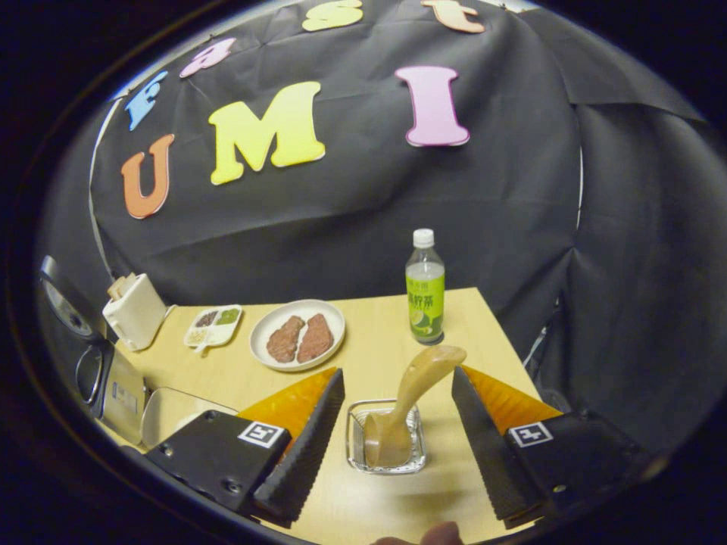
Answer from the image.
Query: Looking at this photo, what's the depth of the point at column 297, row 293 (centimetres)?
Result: 74.7
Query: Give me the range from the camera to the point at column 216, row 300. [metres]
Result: 0.751
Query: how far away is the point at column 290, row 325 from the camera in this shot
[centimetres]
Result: 49.2
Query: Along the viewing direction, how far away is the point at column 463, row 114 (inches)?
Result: 18.8
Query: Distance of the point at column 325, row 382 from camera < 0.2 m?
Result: yes
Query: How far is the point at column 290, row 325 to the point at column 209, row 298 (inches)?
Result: 18.9
